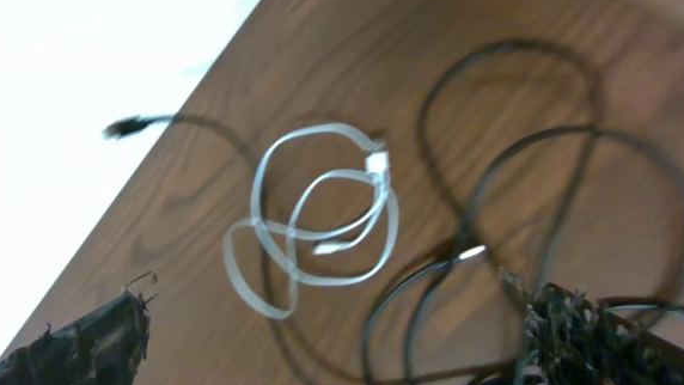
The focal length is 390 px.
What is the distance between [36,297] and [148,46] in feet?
1.213

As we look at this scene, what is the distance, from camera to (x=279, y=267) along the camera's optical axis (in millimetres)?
354

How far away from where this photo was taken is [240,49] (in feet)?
1.323

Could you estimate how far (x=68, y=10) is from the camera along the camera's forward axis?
0.962 feet

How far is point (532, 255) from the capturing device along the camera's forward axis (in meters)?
0.274

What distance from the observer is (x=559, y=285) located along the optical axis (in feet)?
0.875

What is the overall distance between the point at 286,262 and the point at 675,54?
12.61 inches

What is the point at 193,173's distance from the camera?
1.343 ft

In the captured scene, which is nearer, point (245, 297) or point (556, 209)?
point (556, 209)

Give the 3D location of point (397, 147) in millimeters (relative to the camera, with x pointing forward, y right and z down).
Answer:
(322, 45, -37)

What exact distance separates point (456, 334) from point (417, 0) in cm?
27.1

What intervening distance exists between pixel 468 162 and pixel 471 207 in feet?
0.114

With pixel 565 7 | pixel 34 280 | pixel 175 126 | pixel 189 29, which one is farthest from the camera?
pixel 34 280

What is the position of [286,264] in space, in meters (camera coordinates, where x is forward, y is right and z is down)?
(0.351, -0.051, 0.066)

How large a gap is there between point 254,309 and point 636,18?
0.372m

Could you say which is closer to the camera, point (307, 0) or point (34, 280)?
point (307, 0)

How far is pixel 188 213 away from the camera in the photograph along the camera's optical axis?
40.6cm

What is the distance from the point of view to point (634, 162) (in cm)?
25.7

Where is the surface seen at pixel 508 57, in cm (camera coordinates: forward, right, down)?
(29.5, 12.6, -10.1)

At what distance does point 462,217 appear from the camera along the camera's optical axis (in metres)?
0.296

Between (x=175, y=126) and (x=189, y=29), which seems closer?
(x=189, y=29)

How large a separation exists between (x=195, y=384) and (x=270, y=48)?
1.124ft

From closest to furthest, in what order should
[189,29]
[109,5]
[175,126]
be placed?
1. [109,5]
2. [189,29]
3. [175,126]
